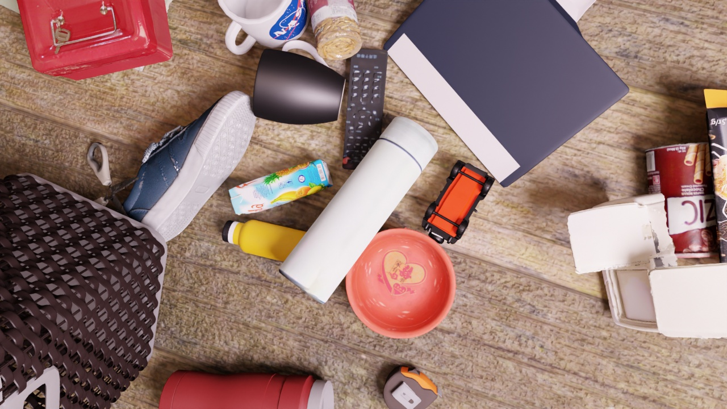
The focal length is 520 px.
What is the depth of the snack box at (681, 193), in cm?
57.6
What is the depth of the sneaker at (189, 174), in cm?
65.6
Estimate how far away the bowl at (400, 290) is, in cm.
63.3
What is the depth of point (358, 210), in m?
0.569
